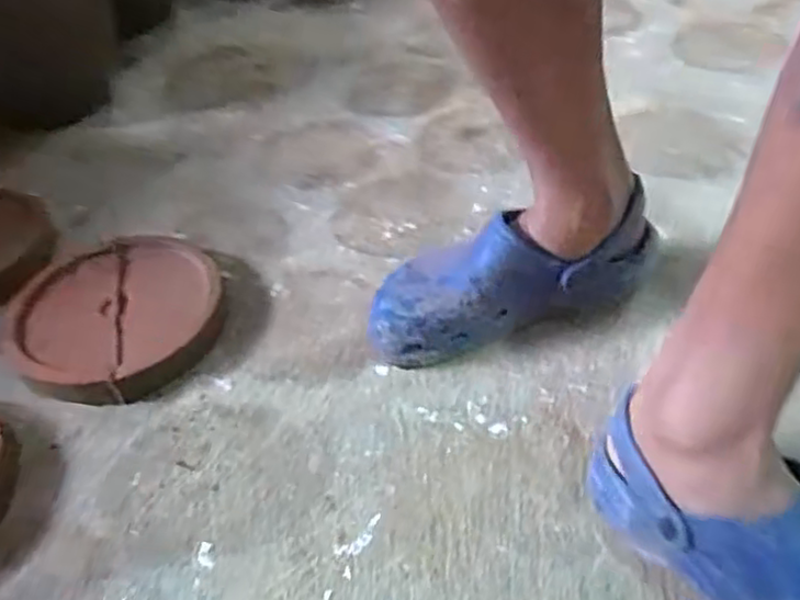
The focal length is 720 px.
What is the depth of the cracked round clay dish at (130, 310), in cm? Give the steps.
Opposite edges: (8, 320), (224, 320)
True size ≈ 20.0 cm
Size in the image = 224 - 8 = 216 px
Depth = focal length * true size / size in the image = 720 * 20.0 / 216 = 66.7 cm
